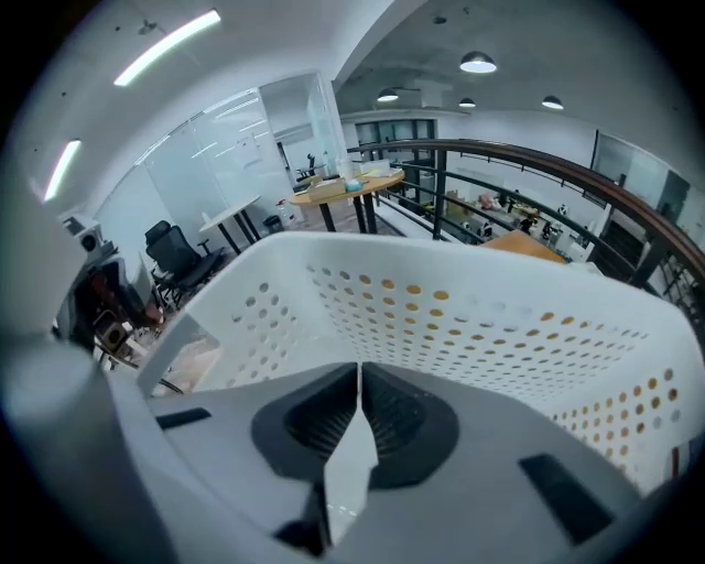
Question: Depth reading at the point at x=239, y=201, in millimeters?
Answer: around 2173 millimetres

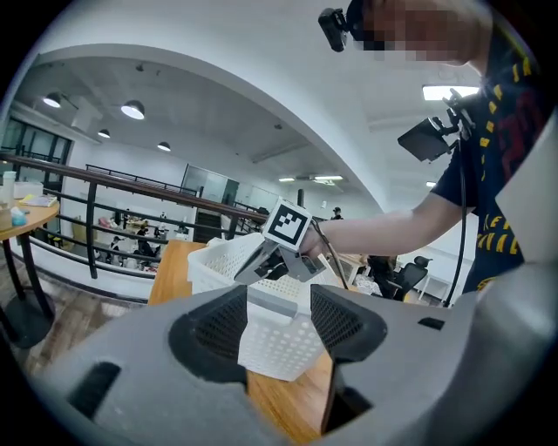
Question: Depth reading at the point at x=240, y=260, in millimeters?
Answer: around 371 millimetres

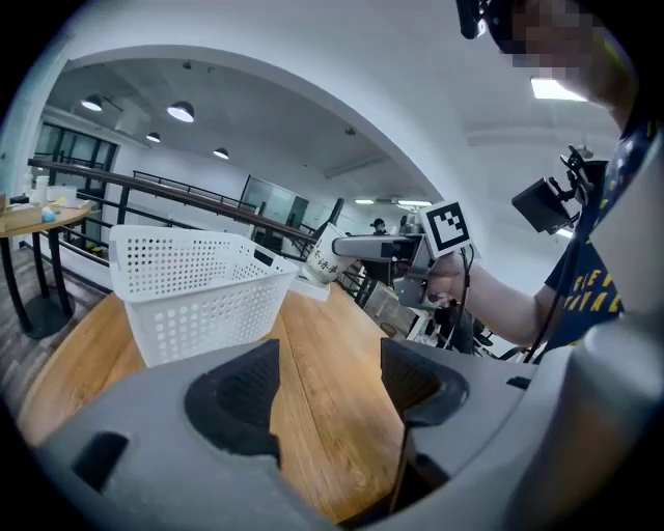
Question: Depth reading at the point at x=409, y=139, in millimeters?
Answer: around 1297 millimetres

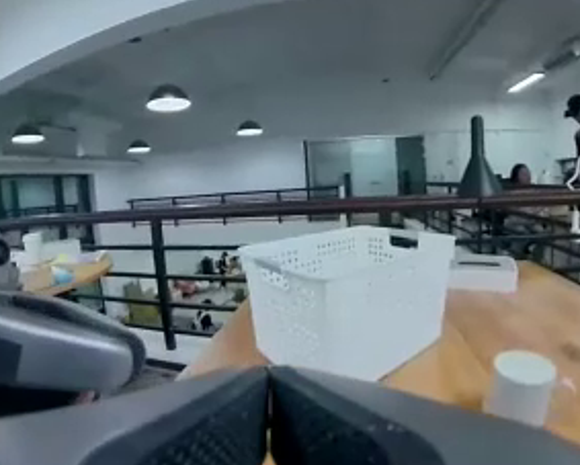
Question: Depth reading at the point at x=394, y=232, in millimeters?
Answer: around 690 millimetres

